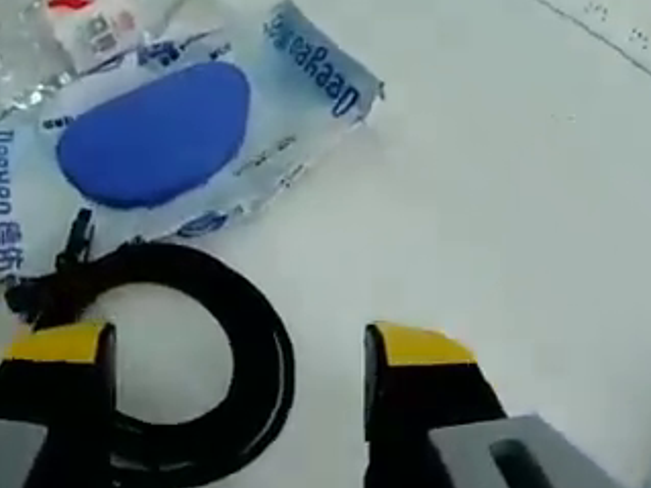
In this photo, does the long white strip at [576, 5] lie less than 0.2 m from the point the shot was taken from? (yes/no)
no
Can you tell how far the bottle at [90, 25] is from the camera in metres? Digits only.
0.19
Please report the distance between the lens and the blue pad bag at [168, 137]. Measure in metres. Digits only.
0.20
Depth reading at pixel [456, 231] in metres? Digits only.
0.19
please estimate depth for pixel [90, 5]
Measure in metres. Digits only.
0.18
How far is pixel [13, 86] from where the picture was taken in metres? Digits only.
0.19
Next, the distance between the bottle at [90, 25] and the blue pad bag at [168, 137]. Measure in metres. Digits only.
0.09
